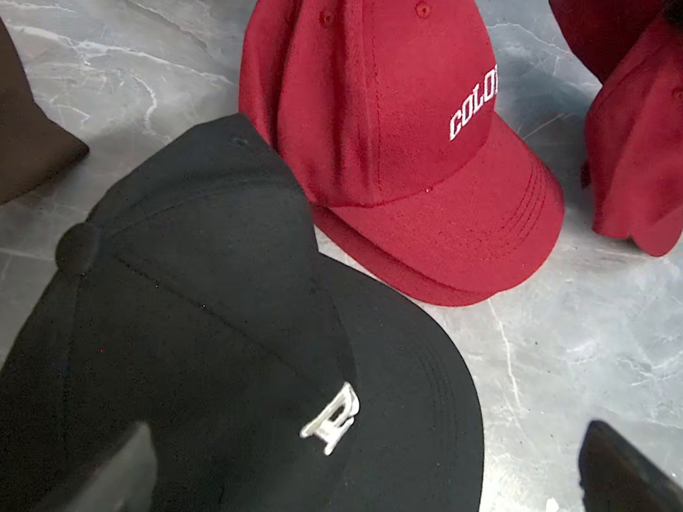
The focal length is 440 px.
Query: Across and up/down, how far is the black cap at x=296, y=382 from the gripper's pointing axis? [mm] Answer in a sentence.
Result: Aligning the claw with the black cap at x=296, y=382 in the tool frame takes 27 millimetres left and 36 millimetres down.
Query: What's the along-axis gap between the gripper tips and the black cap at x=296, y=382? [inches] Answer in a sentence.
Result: Ignoring sideways offset, the black cap at x=296, y=382 is ahead of the fingertips along the gripper's pointing direction by 1.9 inches.
